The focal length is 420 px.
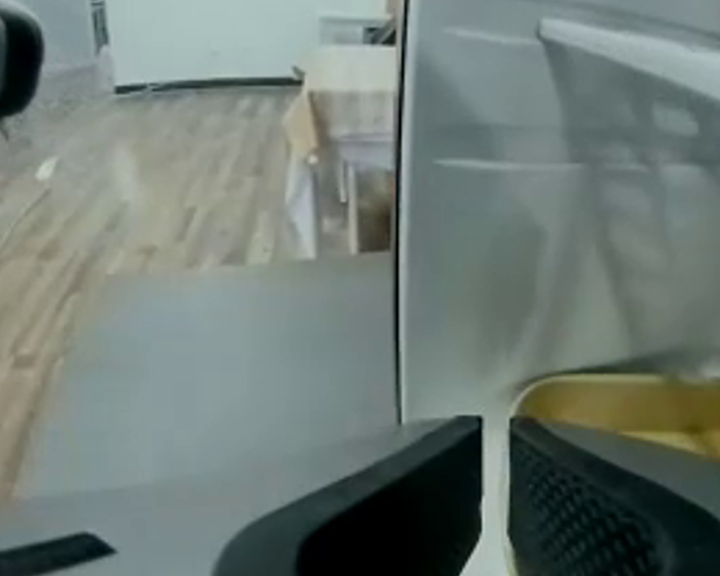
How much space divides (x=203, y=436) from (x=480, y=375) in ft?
0.709

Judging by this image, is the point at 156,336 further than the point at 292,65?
No

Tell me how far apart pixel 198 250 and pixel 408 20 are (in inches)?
73.18

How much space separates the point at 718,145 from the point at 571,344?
0.112 metres

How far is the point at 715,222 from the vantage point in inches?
5.35

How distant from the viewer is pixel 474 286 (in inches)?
6.02

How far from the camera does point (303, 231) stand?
1267mm

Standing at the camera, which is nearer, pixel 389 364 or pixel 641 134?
pixel 641 134

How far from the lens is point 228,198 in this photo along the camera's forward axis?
216.4 centimetres

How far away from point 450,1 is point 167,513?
1.036 feet

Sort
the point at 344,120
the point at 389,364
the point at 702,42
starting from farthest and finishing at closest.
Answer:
1. the point at 344,120
2. the point at 389,364
3. the point at 702,42

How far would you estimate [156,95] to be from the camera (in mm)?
3708

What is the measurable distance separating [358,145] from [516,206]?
105.5 cm

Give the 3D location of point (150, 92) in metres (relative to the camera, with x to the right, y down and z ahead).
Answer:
(-2.036, -1.696, 3.694)

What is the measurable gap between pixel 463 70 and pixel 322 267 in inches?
14.04

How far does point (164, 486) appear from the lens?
0.281 m

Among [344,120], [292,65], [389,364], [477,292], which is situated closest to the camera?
[477,292]

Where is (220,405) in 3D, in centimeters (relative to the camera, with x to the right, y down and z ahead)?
(-10.6, 8.8, 32.8)

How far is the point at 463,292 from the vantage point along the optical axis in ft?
0.507

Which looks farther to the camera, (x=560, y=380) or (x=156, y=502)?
(x=156, y=502)

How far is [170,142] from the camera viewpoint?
9.116ft

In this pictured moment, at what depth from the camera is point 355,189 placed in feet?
4.112

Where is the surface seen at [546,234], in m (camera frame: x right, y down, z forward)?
(0.065, -0.018, 0.138)
